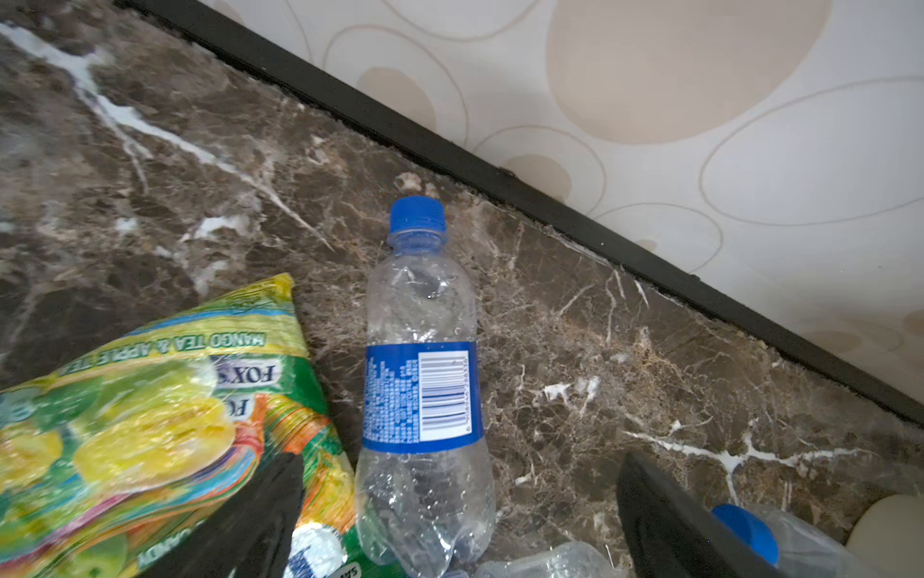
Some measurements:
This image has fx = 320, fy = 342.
Operator: If a depth cutoff kept only the closer of the blue cap at (742, 522) and the packet at (136, 436), would the blue cap at (742, 522) be cut out?
A) yes B) no
Robot: A)
Operator: Would it be false to say the blue cap at (742, 522) is to the right of the packet at (136, 436) from the camera's view?
A) yes B) no
Robot: B)
Operator: For a grab at the centre of this view, which way should the robot correct to get the packet at (136, 436), left or right?
A) right B) left
Robot: B)
Operator: Suppose the picture is mirrored left-to-right. Is the blue-labelled bottle at (425, 478) then to the left or right of the blue cap at (742, 522)?
A) left B) right
Robot: B)
Operator: Calling sorted(objects, key=lambda o: o.y) on pixel coordinates with y pointing down, which is first, the blue label at (421, 416) or the blue cap at (742, 522)?
A) the blue cap B) the blue label
Robot: B)
Operator: If a banner gradually covered the image from the bottom up, which of the blue label at (421, 416) or the blue cap at (742, 522) would be hidden first?
A) the blue label B) the blue cap
Robot: B)
